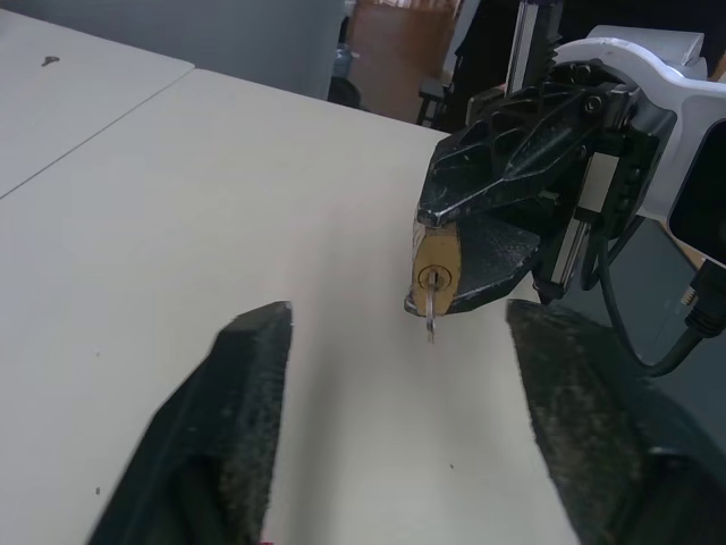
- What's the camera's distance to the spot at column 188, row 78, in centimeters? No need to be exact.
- about 53 cm
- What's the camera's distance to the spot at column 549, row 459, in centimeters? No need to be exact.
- about 8 cm
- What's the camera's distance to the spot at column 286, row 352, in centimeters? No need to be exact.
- about 9 cm
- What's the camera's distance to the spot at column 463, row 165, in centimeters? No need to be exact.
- about 11 cm
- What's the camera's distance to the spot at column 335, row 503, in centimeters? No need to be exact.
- about 19 cm
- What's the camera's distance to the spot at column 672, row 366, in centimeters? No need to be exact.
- about 18 cm
